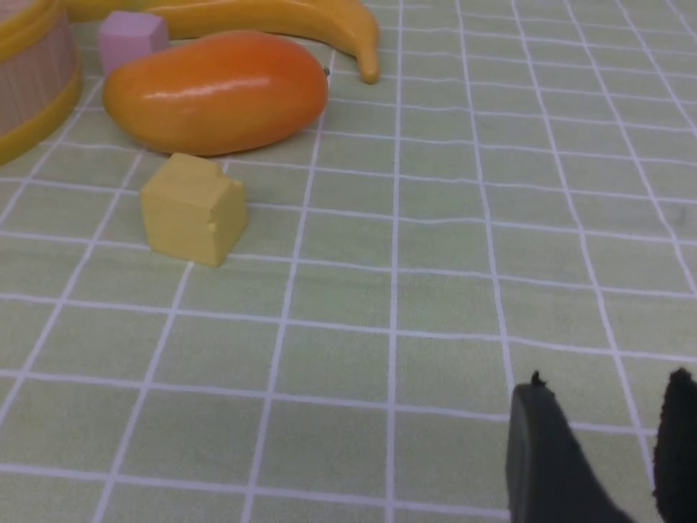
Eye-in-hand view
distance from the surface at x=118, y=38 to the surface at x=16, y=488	10.9 in.
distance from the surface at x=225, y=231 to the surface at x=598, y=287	7.1 in.
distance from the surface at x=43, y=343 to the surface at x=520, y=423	9.3 in.
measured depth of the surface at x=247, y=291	12.0 in.
